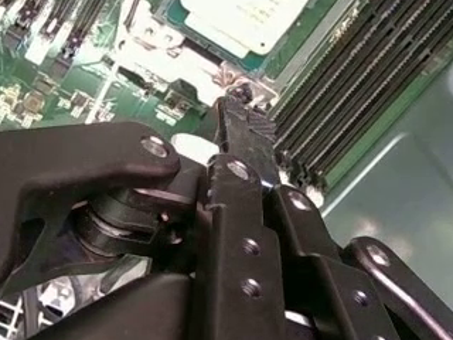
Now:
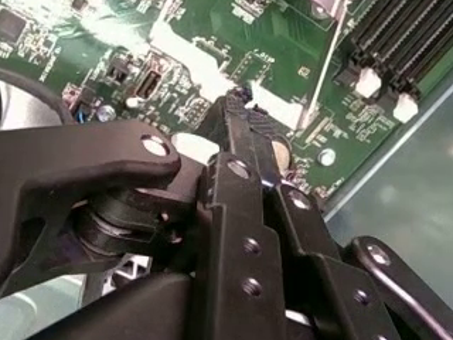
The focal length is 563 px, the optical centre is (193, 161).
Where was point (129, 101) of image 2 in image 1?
hidden
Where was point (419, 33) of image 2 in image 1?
[323, 134]
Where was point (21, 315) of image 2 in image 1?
out of view
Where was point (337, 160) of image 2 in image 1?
hidden
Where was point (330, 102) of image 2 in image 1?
hidden
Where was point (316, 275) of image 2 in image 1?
on the gripper
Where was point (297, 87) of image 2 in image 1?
hidden
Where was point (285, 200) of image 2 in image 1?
on the gripper
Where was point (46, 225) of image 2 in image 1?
on the gripper
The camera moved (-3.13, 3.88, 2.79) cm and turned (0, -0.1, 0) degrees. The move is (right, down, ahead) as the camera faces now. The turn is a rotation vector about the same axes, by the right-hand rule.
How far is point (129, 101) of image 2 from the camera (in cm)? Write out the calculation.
In image 1: hidden, so can't triangulate
Estimated depth ~ 22.9 cm
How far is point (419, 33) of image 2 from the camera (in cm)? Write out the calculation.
In image 1: (323, 134)
Lens distortion: small
Without the rotation = (323, 134) rotated by (0, 0.1, 0) degrees = (324, 134)
Disparity in y = 134 - 33 = 101 px
Pixels from centre = 134 - 161 = -27 px
Depth = (focal length * move down - pixels from centre * move ahead) / disparity = (563 * 3.88 - (-27) * 2.79) / 101 = (2184.44 - (-75.33)) / 101 = 2259.77 / 101 = 22.4 cm
